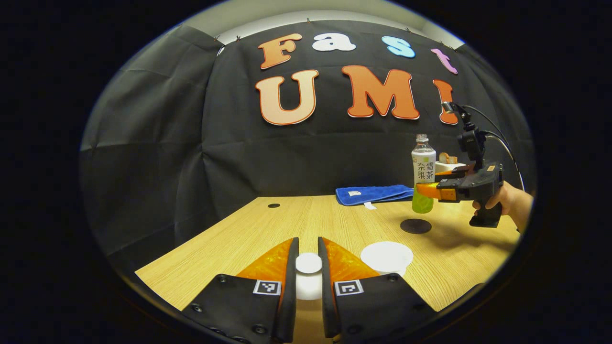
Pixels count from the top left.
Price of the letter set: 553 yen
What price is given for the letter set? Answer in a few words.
553 yen

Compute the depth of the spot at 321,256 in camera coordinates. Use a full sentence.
The estimated depth of the spot at 321,256 from the camera is 10.9 cm.

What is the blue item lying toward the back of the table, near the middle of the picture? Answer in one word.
Towel

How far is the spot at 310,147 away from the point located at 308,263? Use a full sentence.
Going straight from the spot at 310,147 to the point located at 308,263 covers 65.3 cm.

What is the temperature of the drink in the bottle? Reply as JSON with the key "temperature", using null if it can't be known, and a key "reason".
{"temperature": null, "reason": "The photo can't show how warm or cold the drink is."}

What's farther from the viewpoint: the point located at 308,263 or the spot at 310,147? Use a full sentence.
Of the point located at 308,263 and the spot at 310,147, the camera is farther from the spot at 310,147.

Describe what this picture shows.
A fisheye view over a wooden table shows orange gripper fingers around a small white object, while a person's hand at the right uses another gripper on a bottle, with colorful letters on a black backdrop behind.

